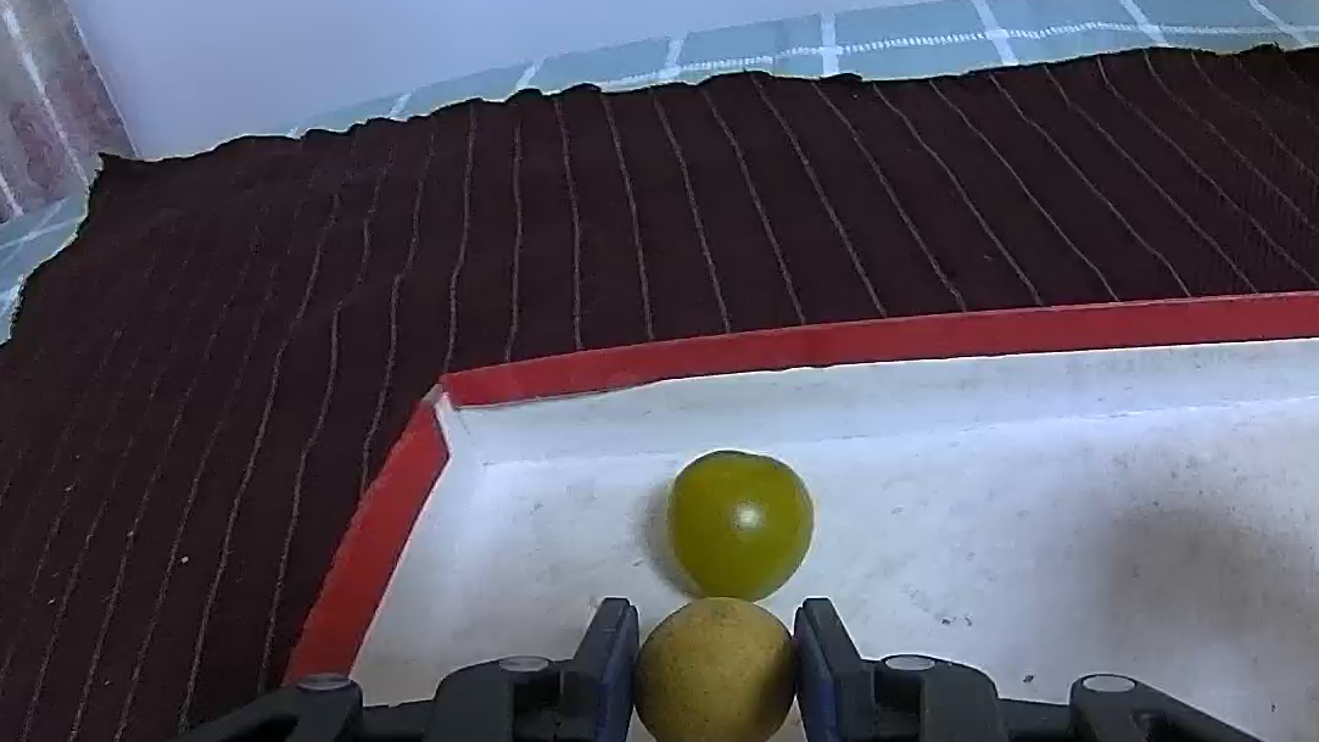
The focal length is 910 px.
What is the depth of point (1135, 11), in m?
0.442
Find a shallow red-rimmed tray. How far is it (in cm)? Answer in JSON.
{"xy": [1287, 513], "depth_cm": 19.1}
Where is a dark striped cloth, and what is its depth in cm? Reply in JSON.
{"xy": [104, 562], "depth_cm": 26.2}
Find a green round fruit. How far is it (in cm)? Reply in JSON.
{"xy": [739, 513], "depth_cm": 19.4}
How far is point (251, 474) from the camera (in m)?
0.280
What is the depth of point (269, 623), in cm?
23.1
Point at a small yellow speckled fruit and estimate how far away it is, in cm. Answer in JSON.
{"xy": [713, 671], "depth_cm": 12.7}
